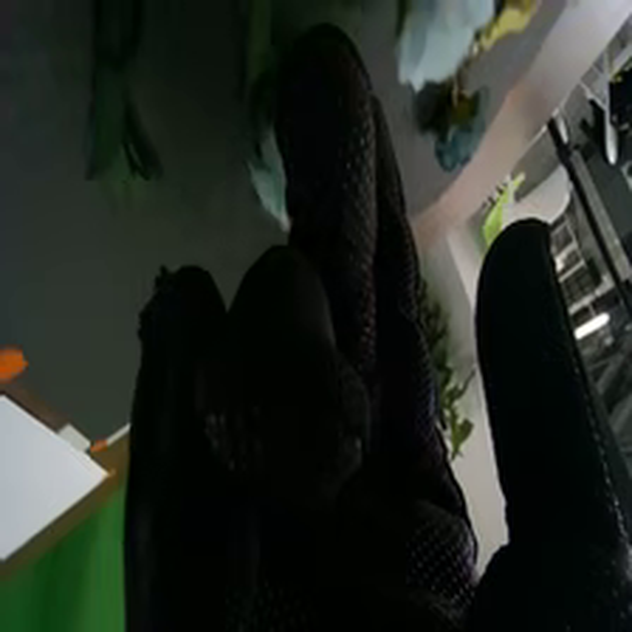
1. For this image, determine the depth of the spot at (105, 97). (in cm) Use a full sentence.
The spot at (105, 97) has a depth from the camera of 10.2 cm.
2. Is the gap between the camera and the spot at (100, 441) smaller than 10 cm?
No.
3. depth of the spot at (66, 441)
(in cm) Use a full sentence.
In this image, the depth of the spot at (66, 441) is roughly 22.1 cm.
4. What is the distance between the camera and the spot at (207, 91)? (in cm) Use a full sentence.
From the viewpoint of this photo, the spot at (207, 91) is 12.1 cm away.
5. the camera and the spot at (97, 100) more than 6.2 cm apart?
Yes.
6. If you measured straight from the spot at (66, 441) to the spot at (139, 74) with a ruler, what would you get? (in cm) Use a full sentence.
Taking depth into account, the spot at (66, 441) and the spot at (139, 74) are 19.1 cm apart.
